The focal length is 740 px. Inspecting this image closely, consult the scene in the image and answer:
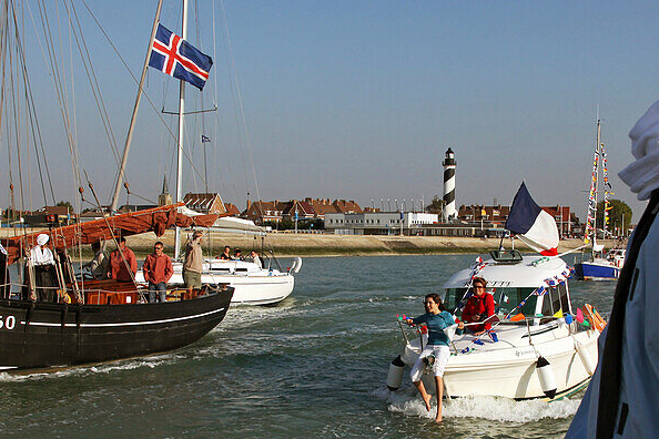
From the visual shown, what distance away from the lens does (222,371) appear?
18.2m

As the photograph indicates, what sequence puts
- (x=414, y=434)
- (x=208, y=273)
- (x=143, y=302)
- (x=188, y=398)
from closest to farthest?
(x=414, y=434), (x=188, y=398), (x=143, y=302), (x=208, y=273)

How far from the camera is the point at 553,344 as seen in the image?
14.0 metres

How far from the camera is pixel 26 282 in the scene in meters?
19.1

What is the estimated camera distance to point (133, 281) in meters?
21.2

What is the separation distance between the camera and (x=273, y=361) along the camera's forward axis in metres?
19.6

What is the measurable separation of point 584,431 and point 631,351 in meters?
0.50

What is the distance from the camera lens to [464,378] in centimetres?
1297

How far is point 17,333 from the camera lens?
16.4 meters

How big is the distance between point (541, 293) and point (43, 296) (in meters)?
11.9

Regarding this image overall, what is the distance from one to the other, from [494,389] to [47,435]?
7.70 m

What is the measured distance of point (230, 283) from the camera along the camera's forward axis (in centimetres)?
3225

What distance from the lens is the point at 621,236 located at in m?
77.0

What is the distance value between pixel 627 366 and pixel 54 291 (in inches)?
726

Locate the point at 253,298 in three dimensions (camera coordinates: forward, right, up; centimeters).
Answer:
(3308, -341, -357)

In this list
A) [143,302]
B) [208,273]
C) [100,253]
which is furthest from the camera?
[208,273]

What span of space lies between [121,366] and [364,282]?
104 feet

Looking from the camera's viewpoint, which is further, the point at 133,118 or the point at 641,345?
the point at 133,118

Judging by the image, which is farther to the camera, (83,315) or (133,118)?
(133,118)

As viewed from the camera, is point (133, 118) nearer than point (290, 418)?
No

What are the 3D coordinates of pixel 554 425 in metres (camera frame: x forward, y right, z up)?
(12.73, 3.86, -3.55)

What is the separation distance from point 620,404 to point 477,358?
38.5 ft

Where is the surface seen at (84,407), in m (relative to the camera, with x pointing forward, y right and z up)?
(14.04, -4.70, -3.62)
